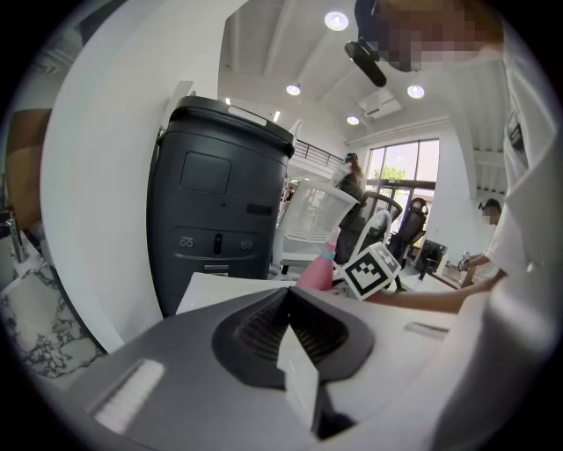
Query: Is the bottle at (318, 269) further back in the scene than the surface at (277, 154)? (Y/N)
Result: N
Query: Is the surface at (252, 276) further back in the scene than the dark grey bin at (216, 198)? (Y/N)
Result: Y
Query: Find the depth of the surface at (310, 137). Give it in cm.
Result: Approx. 530.6 cm
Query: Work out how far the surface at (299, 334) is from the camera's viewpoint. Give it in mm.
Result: Approx. 86 mm
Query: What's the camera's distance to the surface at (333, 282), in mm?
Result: Approx. 275 mm
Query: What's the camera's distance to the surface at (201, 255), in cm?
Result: Approx. 44.5 cm
